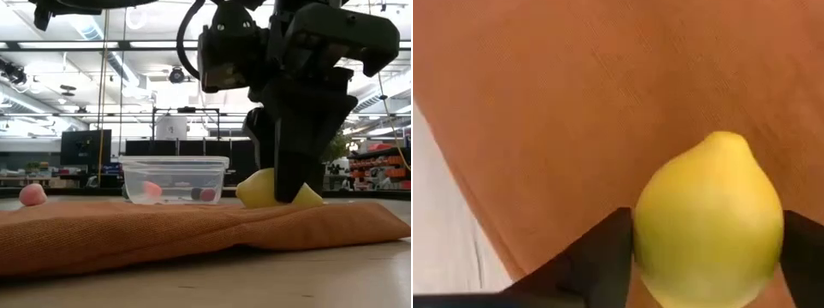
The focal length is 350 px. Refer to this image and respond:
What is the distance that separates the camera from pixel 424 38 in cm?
13.6

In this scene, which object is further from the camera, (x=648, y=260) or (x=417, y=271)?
(x=417, y=271)

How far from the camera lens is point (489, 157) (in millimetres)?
133

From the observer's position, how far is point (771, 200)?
90mm

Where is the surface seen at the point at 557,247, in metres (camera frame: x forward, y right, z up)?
(0.131, -0.022, -0.034)

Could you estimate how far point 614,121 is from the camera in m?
0.12

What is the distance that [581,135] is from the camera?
127 mm

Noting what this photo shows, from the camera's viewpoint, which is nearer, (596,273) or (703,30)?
(596,273)

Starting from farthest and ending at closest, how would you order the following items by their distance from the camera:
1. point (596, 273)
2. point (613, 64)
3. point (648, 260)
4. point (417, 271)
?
point (417, 271)
point (613, 64)
point (648, 260)
point (596, 273)

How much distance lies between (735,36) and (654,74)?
0.03 metres

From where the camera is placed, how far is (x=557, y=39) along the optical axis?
12.6 cm

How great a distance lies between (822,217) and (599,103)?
85 millimetres

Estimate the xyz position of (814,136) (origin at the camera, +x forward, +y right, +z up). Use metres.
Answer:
(0.108, 0.064, 0.006)

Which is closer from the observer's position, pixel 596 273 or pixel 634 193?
pixel 596 273

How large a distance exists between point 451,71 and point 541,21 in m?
0.04

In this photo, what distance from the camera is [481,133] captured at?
134 mm

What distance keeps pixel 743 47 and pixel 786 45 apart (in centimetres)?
1.4

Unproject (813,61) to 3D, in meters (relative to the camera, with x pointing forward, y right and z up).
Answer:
(0.106, 0.062, 0.030)

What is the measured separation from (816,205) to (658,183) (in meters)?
0.06

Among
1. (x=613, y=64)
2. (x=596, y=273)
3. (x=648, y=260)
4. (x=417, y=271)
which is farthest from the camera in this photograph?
(x=417, y=271)

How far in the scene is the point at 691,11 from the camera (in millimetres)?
115

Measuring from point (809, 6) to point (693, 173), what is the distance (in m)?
0.07

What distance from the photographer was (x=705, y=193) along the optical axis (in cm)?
8.8
